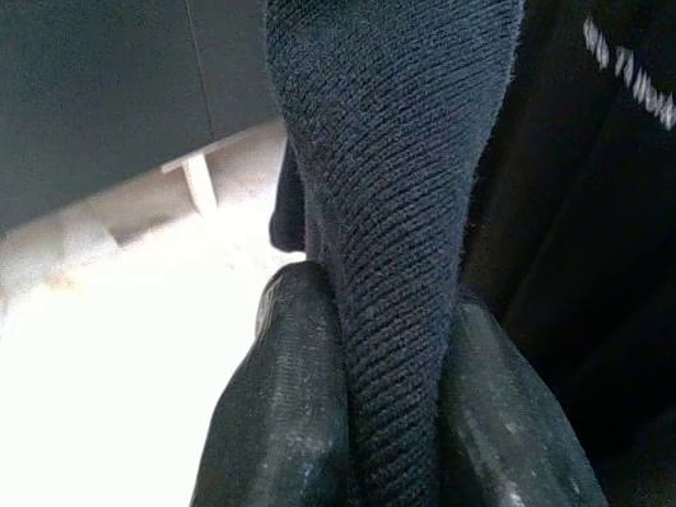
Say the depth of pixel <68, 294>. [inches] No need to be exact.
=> 37 in
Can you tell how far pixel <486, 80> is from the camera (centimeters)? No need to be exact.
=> 7 cm
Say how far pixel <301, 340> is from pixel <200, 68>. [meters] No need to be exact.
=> 0.82 m
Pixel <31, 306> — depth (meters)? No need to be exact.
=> 0.92 m
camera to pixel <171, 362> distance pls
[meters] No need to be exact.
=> 0.85 m
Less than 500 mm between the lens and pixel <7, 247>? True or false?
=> false
